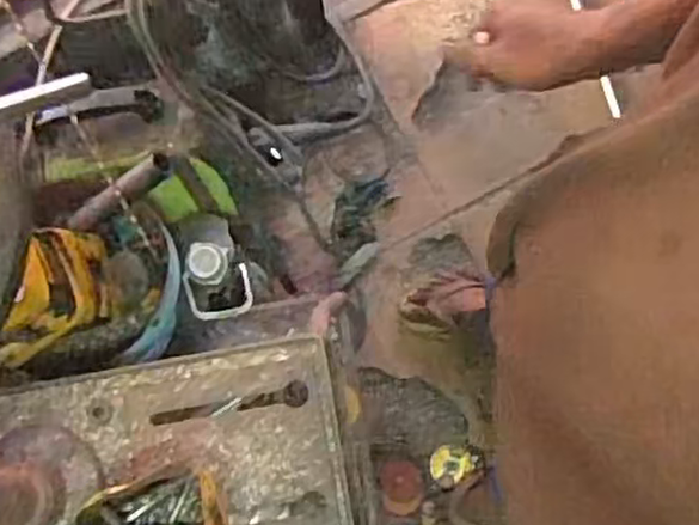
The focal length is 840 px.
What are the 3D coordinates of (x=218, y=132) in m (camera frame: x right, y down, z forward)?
(-0.158, -0.156, 1.045)

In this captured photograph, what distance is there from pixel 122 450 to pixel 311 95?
2.486ft

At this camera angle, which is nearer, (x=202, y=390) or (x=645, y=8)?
(x=645, y=8)

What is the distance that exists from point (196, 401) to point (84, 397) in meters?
0.115

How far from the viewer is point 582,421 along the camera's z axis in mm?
324

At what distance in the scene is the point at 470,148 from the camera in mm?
1476

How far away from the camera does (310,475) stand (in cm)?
83.1

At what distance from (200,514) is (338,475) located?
0.139m

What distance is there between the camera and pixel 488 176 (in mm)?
1466

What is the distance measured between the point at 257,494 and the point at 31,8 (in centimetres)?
60.1

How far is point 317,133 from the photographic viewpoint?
1.211 m

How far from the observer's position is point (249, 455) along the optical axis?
2.748 ft

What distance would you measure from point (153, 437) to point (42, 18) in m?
0.497

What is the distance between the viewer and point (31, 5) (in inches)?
38.88

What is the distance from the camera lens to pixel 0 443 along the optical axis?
855mm

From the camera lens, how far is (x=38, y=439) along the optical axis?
854 mm

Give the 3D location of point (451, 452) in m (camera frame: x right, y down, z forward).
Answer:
(0.159, 0.298, 1.295)

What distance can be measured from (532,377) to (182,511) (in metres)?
0.527

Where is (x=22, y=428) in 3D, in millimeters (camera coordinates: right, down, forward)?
(-330, 170, 864)
